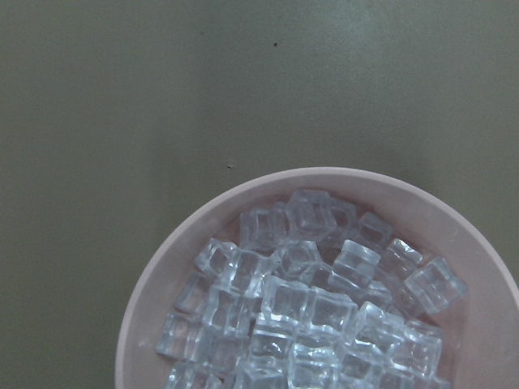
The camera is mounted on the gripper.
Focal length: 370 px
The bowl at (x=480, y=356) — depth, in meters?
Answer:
0.21 m
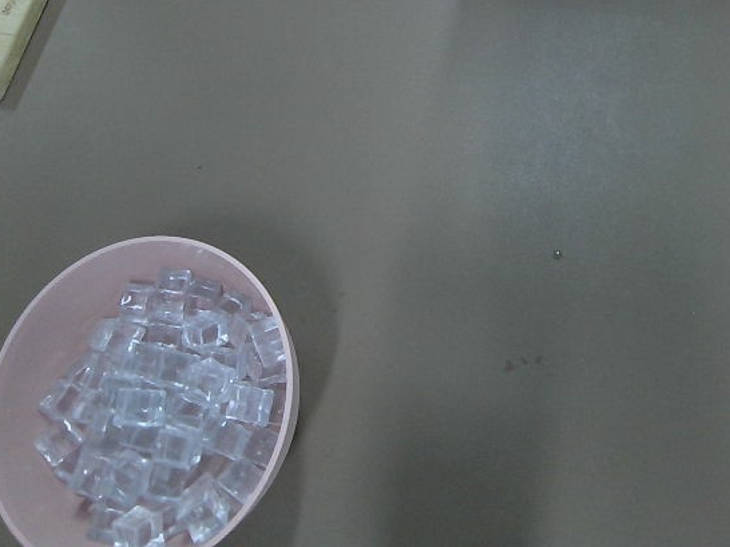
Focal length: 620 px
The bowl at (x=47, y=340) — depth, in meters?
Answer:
0.42 m
